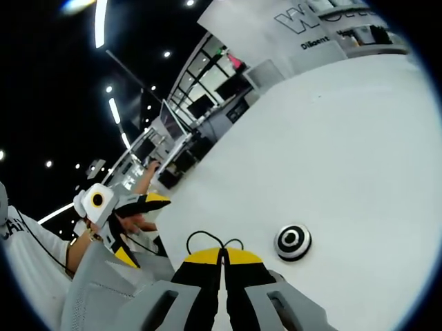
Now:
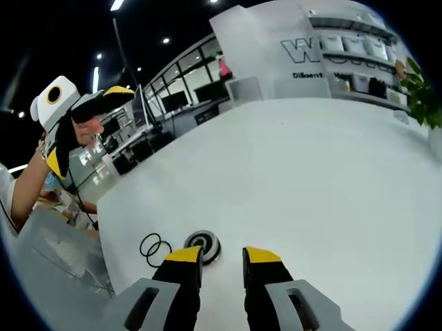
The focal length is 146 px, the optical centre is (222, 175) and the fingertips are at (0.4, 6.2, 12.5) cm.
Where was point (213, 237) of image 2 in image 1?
[304, 228]
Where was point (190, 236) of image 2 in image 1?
[279, 232]
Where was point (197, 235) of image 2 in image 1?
[287, 229]
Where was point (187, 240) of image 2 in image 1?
[276, 237]
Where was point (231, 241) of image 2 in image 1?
[320, 232]
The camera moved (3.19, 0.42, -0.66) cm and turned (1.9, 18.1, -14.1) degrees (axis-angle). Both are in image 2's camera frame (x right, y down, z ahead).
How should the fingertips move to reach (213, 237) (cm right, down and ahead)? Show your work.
Match in image 1: (304, 228)
Lens distortion: too large to triangulate
Depth ≈ 15.3 cm
Right of the camera ≈ -1.1 cm
Down from the camera ≈ 6.9 cm
Offset = (right, down, depth) - fingertips = (-1.1, 6.9, 15.3) - (0.4, 6.2, 12.5) = (-1.5, 0.7, 2.8) cm
If I closed now, would that point be between the fingertips? no
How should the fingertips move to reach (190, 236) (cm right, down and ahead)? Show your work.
Match in image 1: (279, 232)
Lens distortion: too large to triangulate
Depth ≈ 16.4 cm
Right of the camera ≈ -3.9 cm
Down from the camera ≈ 7.3 cm
Offset = (right, down, depth) - fingertips = (-3.9, 7.3, 16.4) - (0.4, 6.2, 12.5) = (-4.3, 1.1, 3.9) cm
If I closed now, would that point be between the fingertips? no
